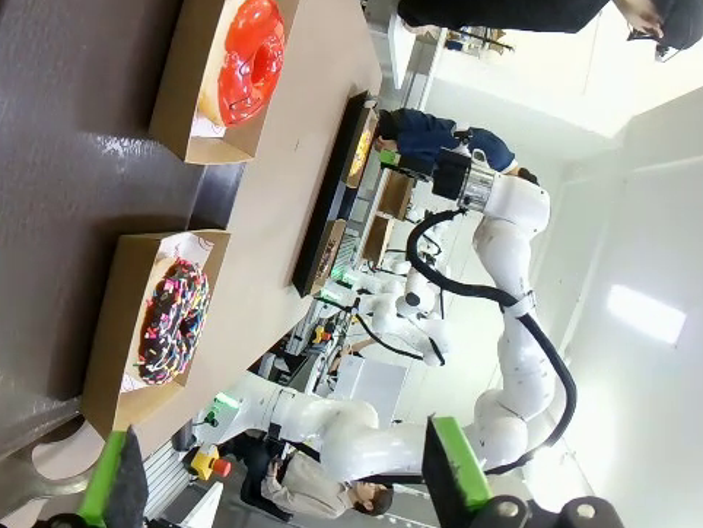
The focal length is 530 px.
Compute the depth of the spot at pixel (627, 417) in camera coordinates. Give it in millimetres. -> It's roughly 2791 millimetres from the lens.
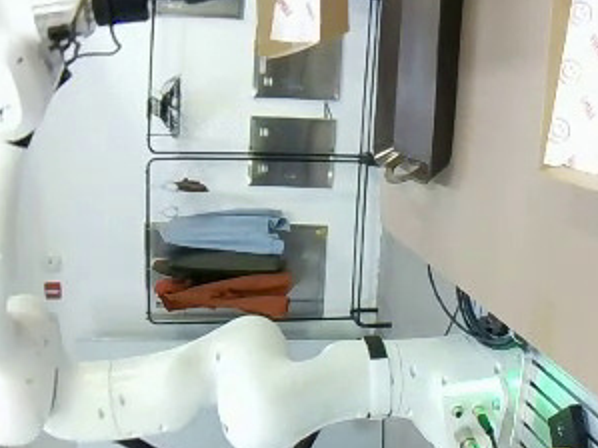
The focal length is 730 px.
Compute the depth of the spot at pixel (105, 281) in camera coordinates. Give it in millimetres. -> It's roughly 4274 millimetres from the lens.
